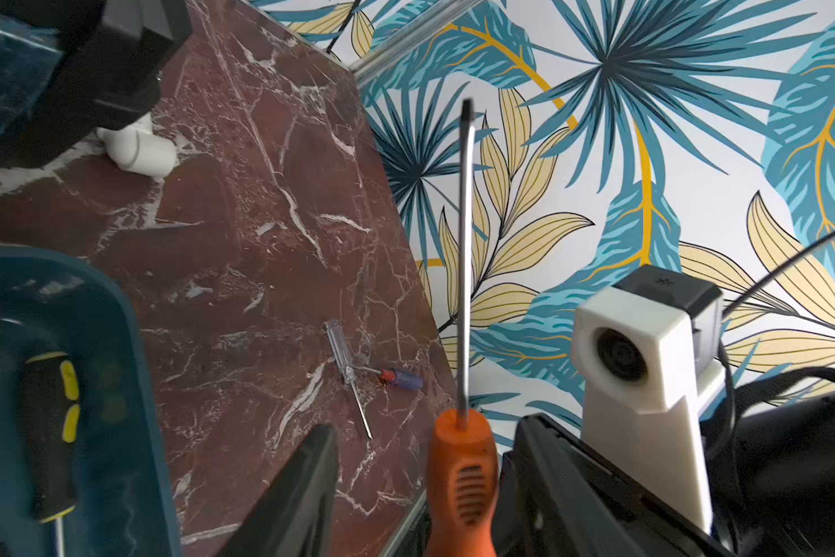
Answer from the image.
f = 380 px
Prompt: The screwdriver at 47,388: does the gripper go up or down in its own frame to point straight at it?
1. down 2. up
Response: 1.

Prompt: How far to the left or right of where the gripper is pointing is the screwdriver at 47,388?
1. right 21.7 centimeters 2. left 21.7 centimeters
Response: 2.

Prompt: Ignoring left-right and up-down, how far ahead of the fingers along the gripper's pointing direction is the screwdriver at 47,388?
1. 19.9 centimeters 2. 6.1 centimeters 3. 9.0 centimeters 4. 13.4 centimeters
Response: 3.

